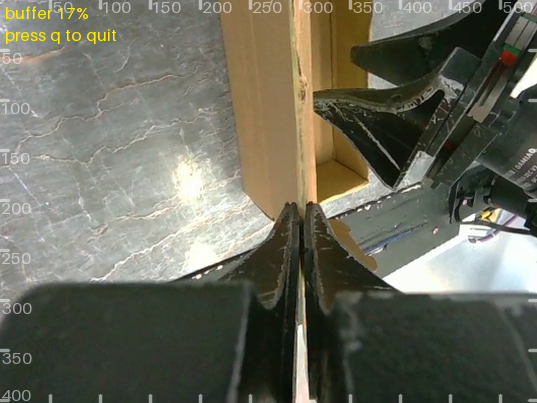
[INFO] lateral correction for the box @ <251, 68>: 3.2 cm to the left.
